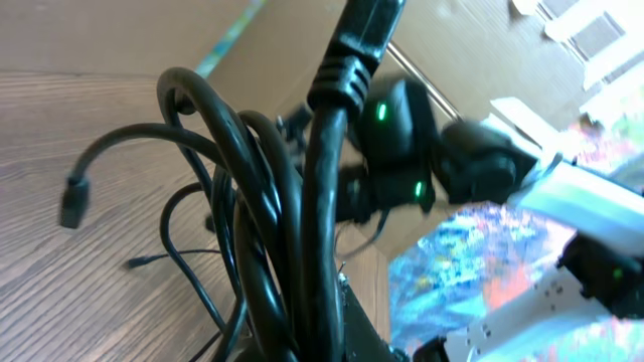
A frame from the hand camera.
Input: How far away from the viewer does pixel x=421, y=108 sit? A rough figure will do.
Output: 283 millimetres
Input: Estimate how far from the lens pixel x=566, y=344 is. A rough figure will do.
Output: 1054 millimetres
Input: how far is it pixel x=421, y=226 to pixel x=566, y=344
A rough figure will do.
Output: 631 millimetres
